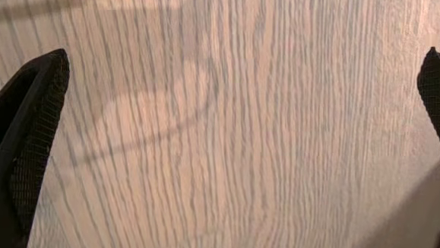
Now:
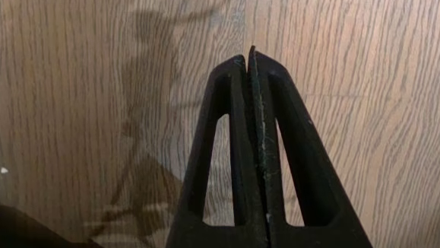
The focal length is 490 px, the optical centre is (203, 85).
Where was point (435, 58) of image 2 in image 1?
[291, 168]
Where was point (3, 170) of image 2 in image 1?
out of view
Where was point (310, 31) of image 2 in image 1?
[142, 196]
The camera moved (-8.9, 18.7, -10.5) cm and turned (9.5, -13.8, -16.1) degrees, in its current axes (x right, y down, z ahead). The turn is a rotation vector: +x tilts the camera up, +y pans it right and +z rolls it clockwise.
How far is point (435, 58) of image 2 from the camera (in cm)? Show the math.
Match in image 1: (291, 168)
Lens distortion: small
Corrected for the turn = (291, 168) rotated by (-9.5, 13.8, 16.1) degrees = (384, 306)
Parallax in y = 306 - 58 = 248 px
Pixels from centre = 306 - 85 = 221 px
Depth = (focal length * move down - pixels from centre * move ahead) / parallax = (490 * 18.7 - 221 * (-10.5)) / 248 = (9163 - (-2320.5)) / 248 = 11483.5 / 248 = 46.3 cm
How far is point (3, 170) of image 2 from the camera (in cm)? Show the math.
Match in image 1: out of view, so can't triangulate
Depth ≈ 51.9 cm
